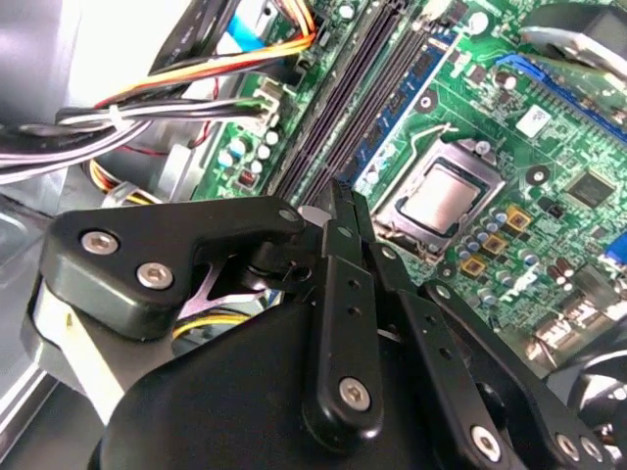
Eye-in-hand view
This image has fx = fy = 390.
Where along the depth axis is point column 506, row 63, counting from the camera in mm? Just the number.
175

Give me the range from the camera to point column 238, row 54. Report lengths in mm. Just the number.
140

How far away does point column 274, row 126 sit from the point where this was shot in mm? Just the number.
192

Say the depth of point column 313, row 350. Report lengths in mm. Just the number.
75

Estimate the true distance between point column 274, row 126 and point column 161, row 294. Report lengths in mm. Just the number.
136

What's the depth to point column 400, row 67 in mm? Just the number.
179

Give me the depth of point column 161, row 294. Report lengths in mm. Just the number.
72

